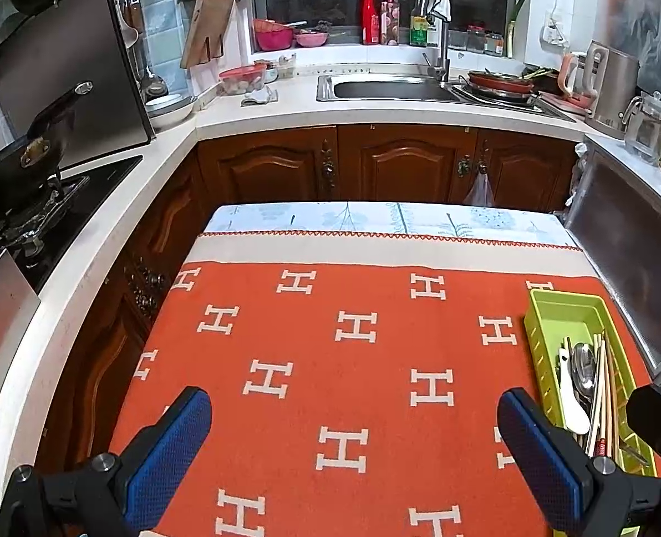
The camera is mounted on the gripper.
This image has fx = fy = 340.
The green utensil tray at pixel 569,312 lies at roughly 0.370 meters from the camera.
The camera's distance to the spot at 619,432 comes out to 0.244 meters.
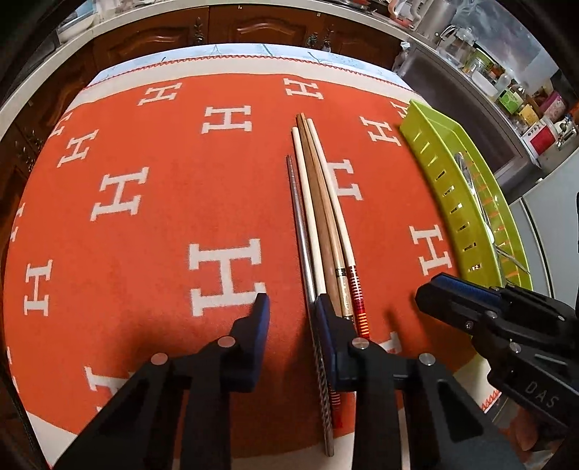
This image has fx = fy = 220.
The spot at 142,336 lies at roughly 0.105 meters from the camera.
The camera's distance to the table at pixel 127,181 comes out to 0.139 meters.
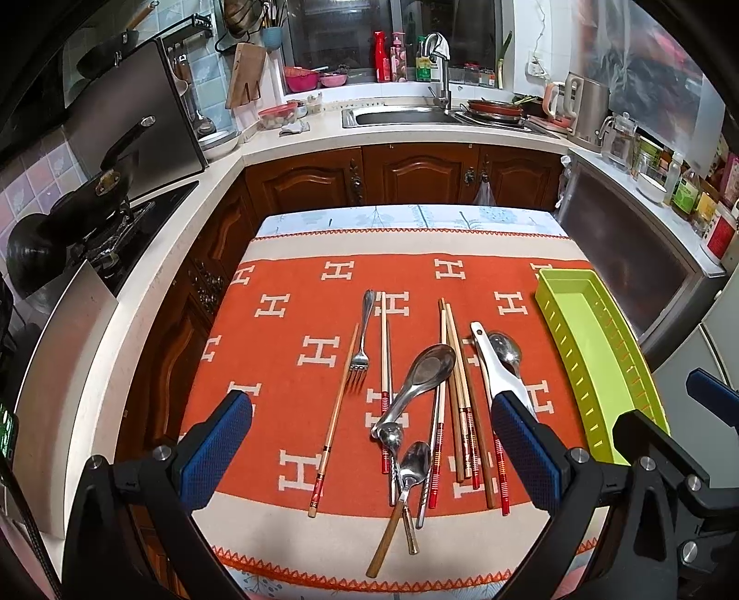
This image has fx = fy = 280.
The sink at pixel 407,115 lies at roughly 0.891 meters from the camera.
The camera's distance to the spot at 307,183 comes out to 0.784 meters.
